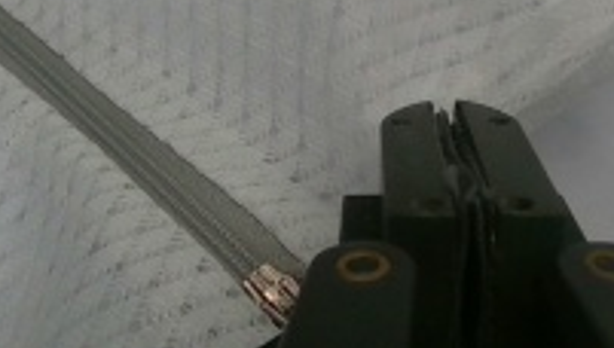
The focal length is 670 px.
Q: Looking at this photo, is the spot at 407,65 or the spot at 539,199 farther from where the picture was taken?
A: spot at 407,65
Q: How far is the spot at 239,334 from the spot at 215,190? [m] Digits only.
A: 0.025
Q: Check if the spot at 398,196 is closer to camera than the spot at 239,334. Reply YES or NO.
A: YES
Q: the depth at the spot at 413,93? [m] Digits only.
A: 0.115
